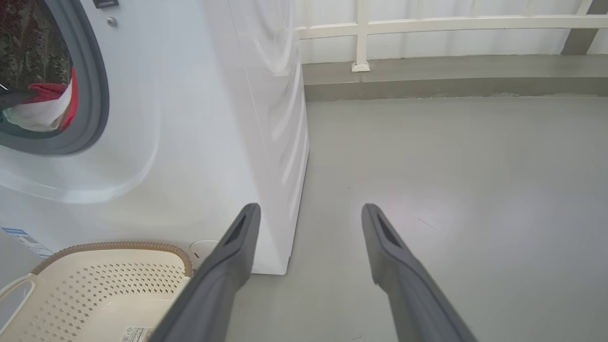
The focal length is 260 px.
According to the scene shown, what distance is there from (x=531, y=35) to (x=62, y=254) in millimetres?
1691

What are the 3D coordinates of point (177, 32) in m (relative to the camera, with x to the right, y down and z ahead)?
(-0.107, -0.116, 0.219)

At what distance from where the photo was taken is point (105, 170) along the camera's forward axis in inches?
14.27

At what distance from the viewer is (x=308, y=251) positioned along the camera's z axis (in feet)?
1.783

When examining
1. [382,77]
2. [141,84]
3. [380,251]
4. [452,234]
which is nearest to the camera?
[380,251]

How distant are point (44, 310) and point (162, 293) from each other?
0.184 meters

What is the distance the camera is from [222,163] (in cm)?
30.4

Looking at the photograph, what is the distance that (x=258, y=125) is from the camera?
32.9 cm

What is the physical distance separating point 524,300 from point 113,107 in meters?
0.690

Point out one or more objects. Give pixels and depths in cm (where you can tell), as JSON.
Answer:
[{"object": "grey rubber ring", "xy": [93, 86]}, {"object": "washing machine", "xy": [204, 113], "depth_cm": 26.4}]

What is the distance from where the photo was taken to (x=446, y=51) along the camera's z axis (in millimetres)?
1161

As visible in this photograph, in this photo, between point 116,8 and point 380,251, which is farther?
point 116,8

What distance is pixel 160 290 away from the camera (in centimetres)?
48.2

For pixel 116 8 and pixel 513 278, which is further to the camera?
pixel 513 278

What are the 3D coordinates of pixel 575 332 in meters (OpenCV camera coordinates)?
(0.439, 0.259, 0.368)

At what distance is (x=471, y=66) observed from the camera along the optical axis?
3.473 feet

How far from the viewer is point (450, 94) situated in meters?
1.008

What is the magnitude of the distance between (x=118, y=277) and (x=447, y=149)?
2.905 feet
